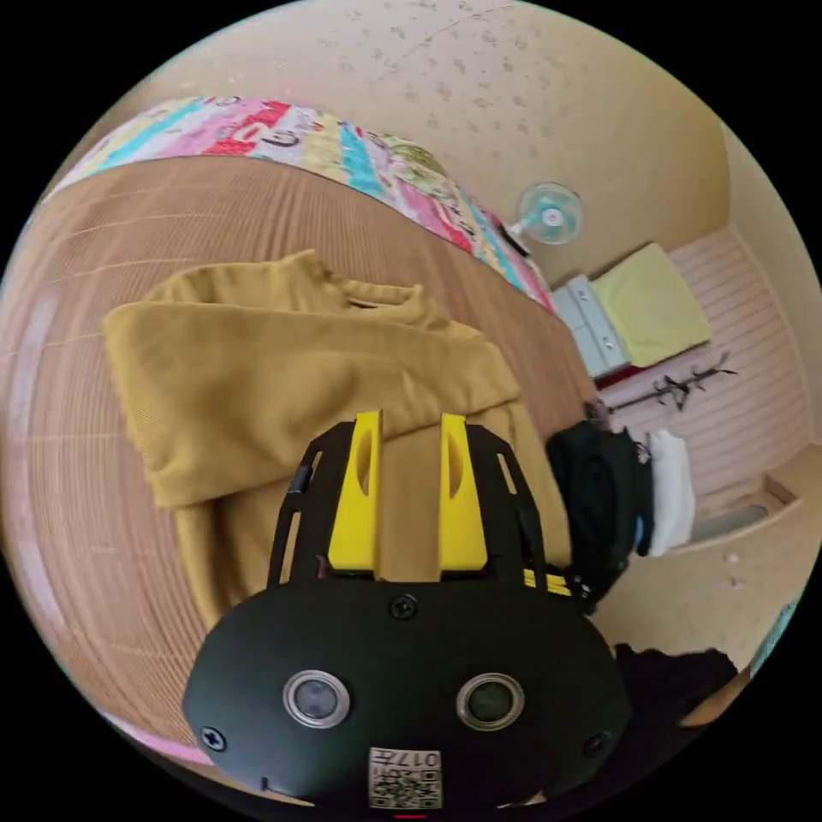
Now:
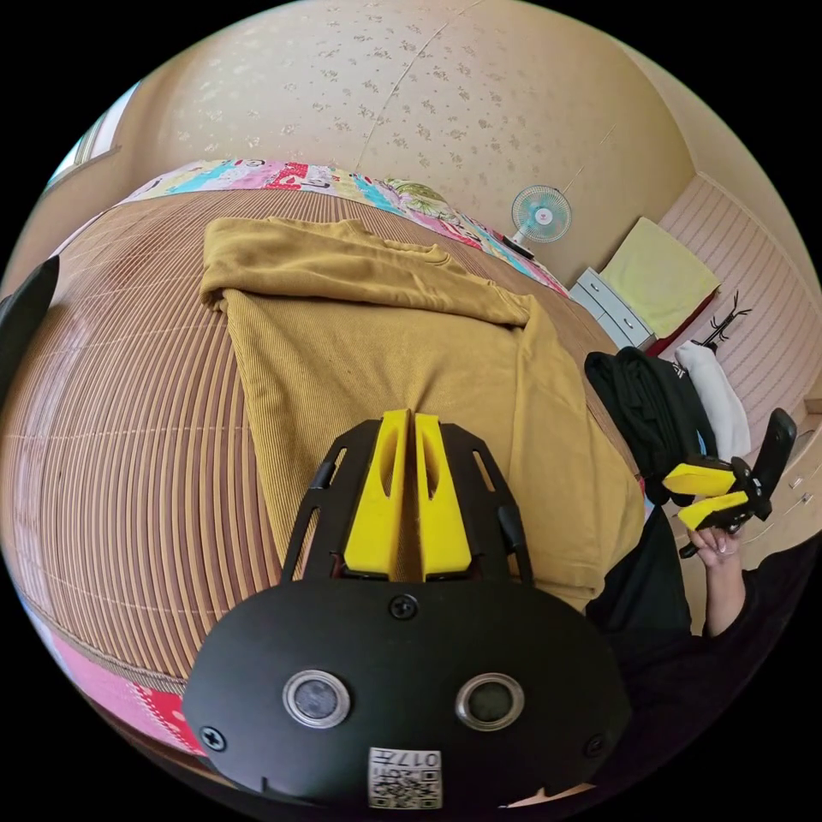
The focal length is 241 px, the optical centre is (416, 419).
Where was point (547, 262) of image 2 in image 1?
[541, 261]
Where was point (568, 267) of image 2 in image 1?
[560, 269]
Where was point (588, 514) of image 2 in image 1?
hidden
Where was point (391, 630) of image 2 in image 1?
on the gripper
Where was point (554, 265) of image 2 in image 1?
[547, 265]
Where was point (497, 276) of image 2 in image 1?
[478, 304]
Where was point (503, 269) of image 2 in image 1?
[489, 285]
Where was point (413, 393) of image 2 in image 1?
hidden
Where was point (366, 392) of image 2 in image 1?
hidden
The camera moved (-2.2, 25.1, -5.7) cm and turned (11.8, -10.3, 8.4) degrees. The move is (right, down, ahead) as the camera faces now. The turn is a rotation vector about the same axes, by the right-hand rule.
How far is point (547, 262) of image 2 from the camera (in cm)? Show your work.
In image 1: (541, 261)
Lens distortion: too large to triangulate
Depth ≈ 178.2 cm
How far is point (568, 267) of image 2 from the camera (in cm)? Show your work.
In image 1: (560, 269)
Lens distortion: too large to triangulate
Depth ≈ 187.1 cm
